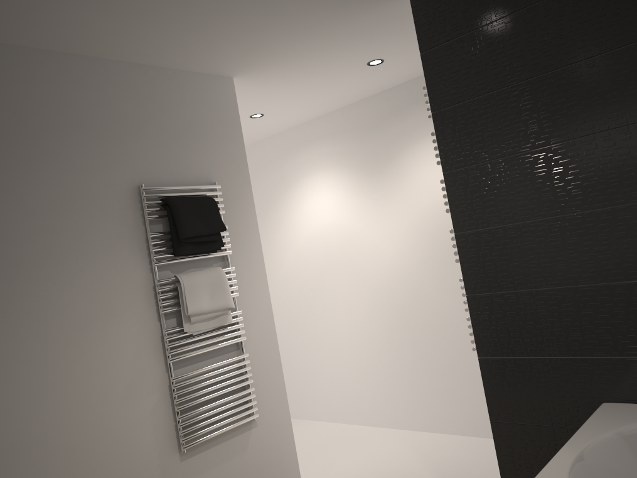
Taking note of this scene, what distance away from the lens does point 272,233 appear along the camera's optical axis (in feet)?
16.6

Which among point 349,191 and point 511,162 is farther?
point 349,191

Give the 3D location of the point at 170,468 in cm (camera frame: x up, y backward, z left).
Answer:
(-106, -261, 69)

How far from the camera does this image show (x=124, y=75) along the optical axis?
8.93ft

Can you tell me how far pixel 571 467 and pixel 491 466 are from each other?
1855mm

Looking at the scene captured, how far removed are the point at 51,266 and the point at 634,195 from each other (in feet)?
7.58

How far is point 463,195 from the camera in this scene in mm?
2457

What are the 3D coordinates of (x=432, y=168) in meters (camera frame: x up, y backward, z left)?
(0.49, -3.89, -0.80)

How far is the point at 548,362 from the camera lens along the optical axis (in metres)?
2.28

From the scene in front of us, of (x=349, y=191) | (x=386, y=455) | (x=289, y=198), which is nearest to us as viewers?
(x=386, y=455)

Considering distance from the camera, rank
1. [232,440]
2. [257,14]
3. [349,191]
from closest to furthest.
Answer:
[257,14] < [232,440] < [349,191]

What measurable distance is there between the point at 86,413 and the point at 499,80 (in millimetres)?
2224

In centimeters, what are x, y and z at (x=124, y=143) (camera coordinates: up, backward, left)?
(46, -267, 94)

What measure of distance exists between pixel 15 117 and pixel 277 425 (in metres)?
2.02

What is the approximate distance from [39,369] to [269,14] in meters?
1.80

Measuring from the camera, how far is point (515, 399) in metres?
2.40

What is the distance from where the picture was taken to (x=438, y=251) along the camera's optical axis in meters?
3.93

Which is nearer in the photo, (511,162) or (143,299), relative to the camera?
(511,162)

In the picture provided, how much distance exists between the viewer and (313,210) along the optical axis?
15.4ft

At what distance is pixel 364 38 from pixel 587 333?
184 cm

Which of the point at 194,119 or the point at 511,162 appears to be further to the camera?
the point at 194,119

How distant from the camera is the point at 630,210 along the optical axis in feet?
6.64

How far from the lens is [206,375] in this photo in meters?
2.77
